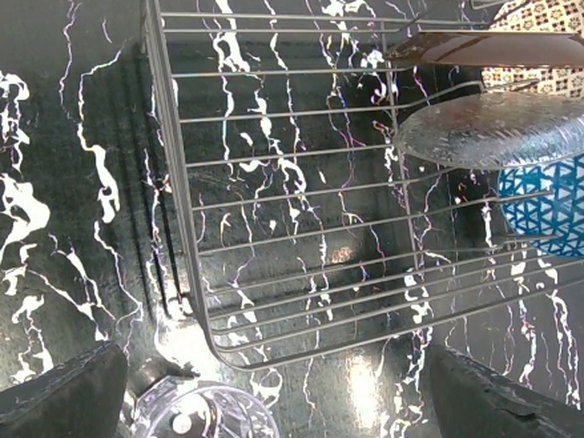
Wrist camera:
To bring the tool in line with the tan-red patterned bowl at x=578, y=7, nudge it right.
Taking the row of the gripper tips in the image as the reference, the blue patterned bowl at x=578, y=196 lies above it.
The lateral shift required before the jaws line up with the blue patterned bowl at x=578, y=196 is 10.3 in right.
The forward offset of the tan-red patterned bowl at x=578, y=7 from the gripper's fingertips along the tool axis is 13.7 in.
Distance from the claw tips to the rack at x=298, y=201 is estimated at 11.0 in.
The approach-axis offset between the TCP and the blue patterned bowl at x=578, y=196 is 11.0 in.
